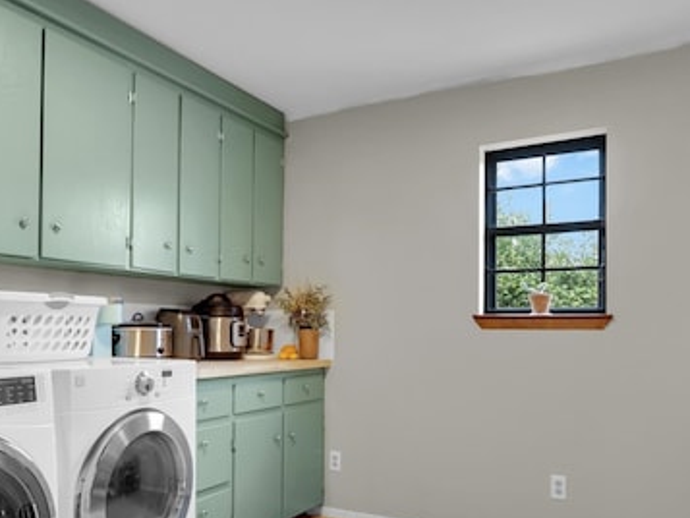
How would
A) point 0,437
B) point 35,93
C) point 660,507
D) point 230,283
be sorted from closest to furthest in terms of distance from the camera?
point 0,437
point 35,93
point 660,507
point 230,283

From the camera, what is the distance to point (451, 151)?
3566 millimetres

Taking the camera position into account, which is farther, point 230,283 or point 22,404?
point 230,283

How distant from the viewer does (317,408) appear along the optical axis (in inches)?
144

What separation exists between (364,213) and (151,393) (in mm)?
1945

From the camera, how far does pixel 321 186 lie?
390 cm

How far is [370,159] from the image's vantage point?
3.77m

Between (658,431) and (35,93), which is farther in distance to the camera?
(658,431)

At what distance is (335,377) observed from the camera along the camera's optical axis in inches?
147

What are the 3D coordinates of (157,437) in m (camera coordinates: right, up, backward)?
(-0.65, -0.62, -2.13)

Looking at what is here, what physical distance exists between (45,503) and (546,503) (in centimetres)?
241

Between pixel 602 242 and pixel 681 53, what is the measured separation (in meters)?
0.86

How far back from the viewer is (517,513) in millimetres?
3224

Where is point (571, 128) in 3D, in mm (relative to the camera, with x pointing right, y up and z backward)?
(1052, 599, -3354)

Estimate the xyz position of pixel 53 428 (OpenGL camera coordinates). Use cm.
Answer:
(-83, -48, -173)

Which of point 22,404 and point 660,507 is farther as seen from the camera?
point 660,507

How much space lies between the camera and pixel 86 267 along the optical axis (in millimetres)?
2643

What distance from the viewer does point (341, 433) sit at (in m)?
3.67

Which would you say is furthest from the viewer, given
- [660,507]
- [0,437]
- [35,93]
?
[660,507]

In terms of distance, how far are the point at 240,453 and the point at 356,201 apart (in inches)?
62.0

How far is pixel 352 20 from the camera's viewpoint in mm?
2865

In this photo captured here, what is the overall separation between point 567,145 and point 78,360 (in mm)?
2522

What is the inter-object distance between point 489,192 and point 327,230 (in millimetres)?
911
